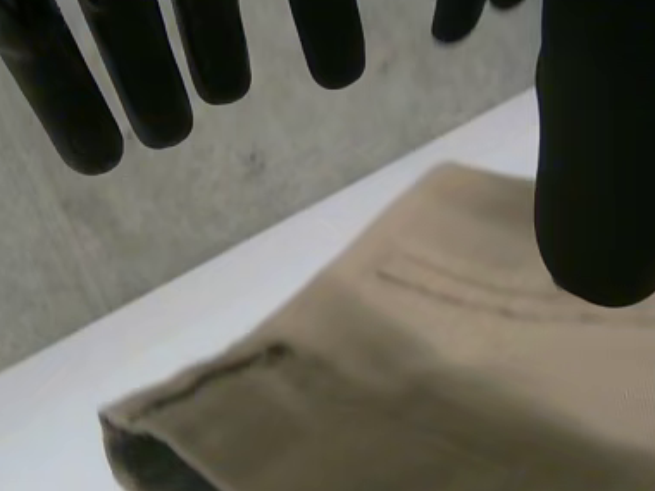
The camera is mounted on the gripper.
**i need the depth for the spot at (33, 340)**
0.667 m

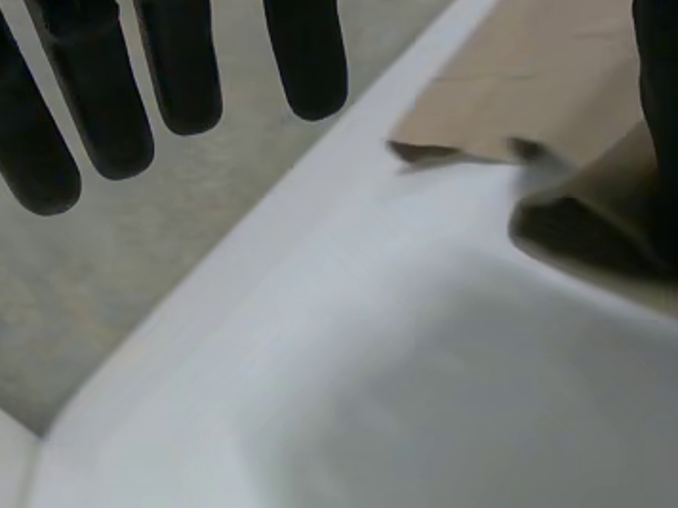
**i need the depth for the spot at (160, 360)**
0.426 m

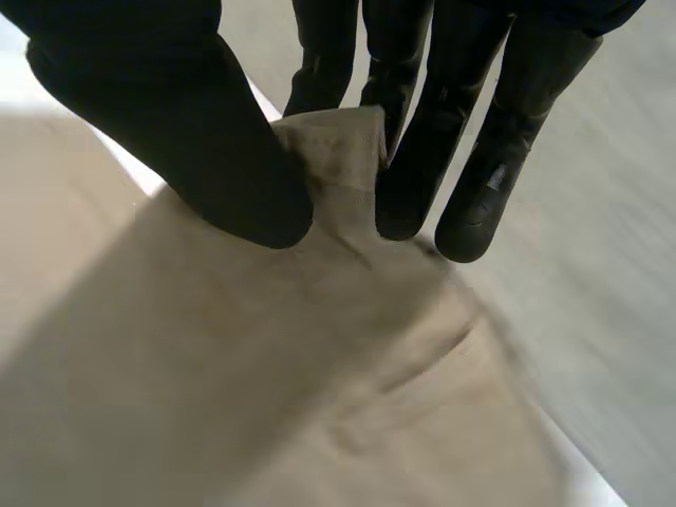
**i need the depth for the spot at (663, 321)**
0.519 m

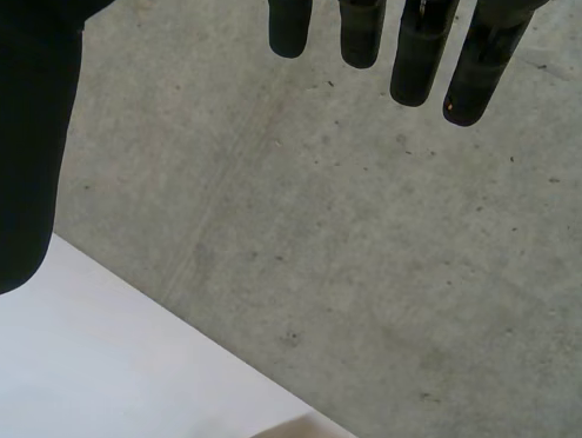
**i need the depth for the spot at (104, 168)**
0.756 m

